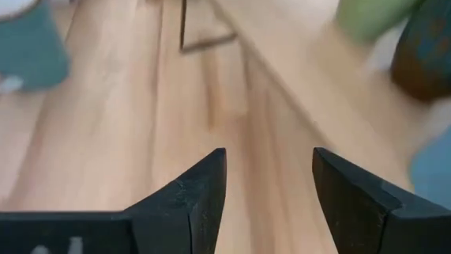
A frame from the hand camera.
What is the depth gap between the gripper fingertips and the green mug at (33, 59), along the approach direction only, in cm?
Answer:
roughly 20.1 cm
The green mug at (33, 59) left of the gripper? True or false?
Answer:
true
